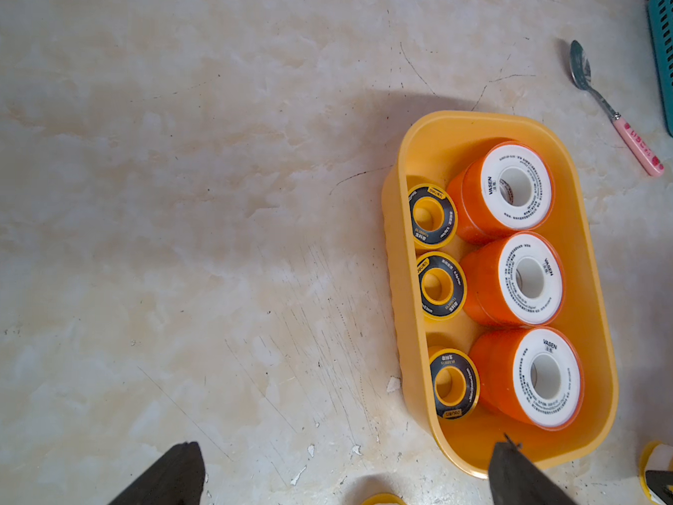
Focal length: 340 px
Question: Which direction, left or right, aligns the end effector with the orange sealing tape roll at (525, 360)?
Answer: right

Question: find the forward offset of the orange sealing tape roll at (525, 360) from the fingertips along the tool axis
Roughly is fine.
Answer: 5 inches

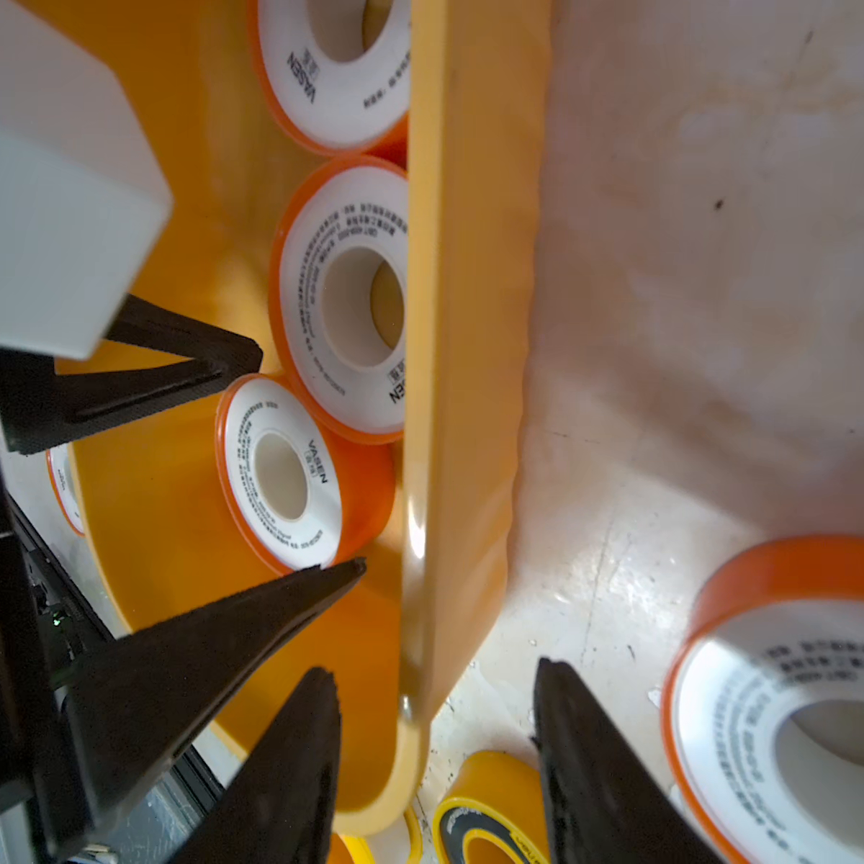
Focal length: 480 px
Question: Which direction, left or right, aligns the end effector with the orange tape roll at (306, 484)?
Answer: left

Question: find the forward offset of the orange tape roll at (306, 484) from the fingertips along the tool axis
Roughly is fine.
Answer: 3 inches

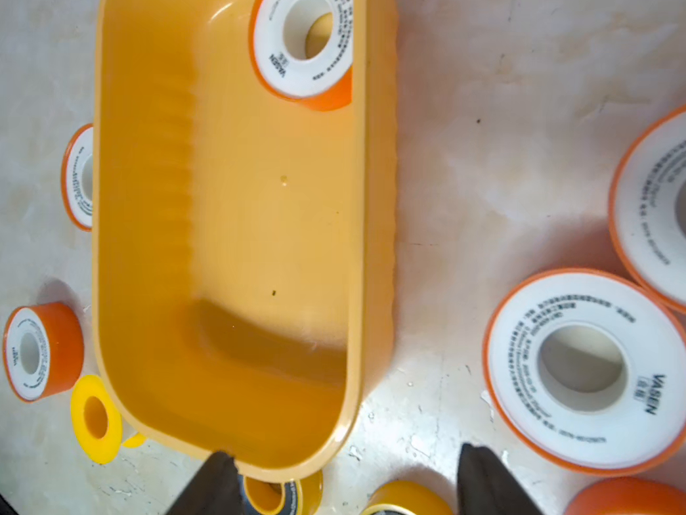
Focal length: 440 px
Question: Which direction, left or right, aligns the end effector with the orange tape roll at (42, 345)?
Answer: left

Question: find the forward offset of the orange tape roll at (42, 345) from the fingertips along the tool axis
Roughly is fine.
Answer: 8 inches

